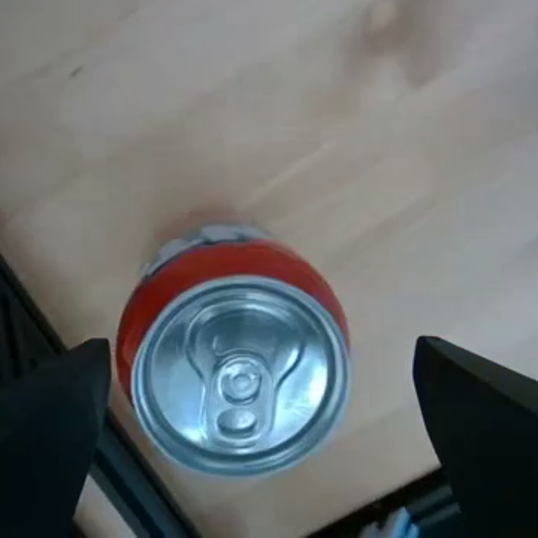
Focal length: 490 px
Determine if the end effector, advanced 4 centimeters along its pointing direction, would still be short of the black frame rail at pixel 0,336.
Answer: yes
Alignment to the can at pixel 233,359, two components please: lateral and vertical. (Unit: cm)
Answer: left by 0.3 centimeters, down by 0.5 centimeters
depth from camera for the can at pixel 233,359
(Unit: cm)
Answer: 11.9 centimeters
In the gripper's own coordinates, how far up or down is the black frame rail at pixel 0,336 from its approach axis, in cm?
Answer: down by 3.5 centimeters
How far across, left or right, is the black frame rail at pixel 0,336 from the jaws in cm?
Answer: left by 9.4 centimeters
